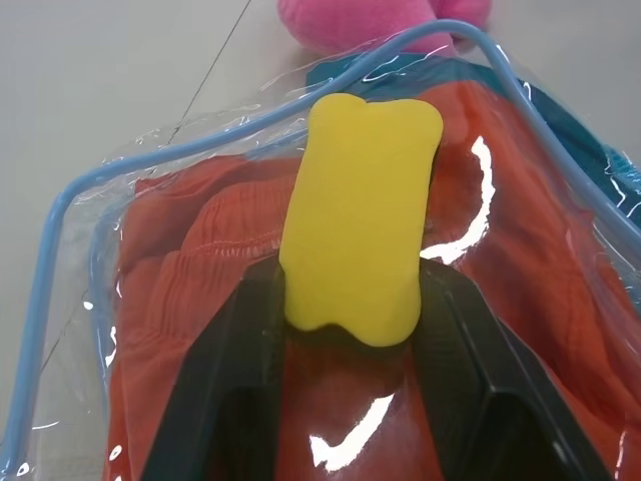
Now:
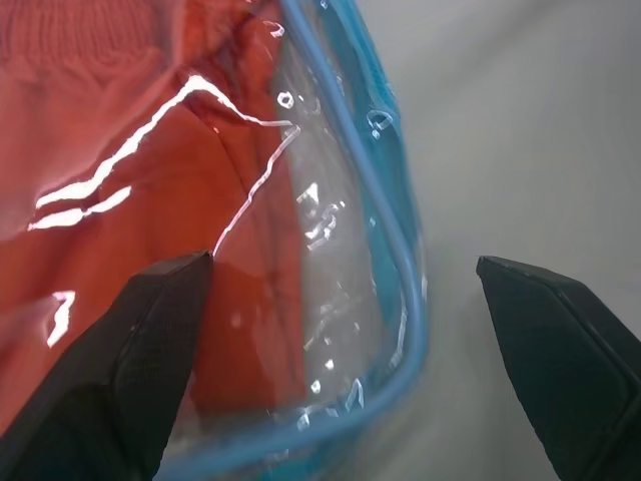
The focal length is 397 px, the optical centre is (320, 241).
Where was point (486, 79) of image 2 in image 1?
out of view
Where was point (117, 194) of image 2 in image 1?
out of view
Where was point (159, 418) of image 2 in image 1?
on the gripper
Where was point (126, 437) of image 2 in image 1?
on the gripper
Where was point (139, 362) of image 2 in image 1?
on the gripper
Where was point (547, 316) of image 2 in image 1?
on the gripper
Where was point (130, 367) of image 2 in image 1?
on the gripper
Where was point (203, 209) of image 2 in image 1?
out of view
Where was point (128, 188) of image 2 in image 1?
out of view
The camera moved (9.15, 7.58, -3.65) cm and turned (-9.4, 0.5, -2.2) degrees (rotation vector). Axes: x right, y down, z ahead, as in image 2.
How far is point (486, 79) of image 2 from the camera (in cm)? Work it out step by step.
Match in image 1: out of view, so can't triangulate
Depth ≈ 14.3 cm
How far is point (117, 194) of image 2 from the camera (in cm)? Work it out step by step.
Match in image 1: out of view, so can't triangulate
Depth ≈ 10.9 cm
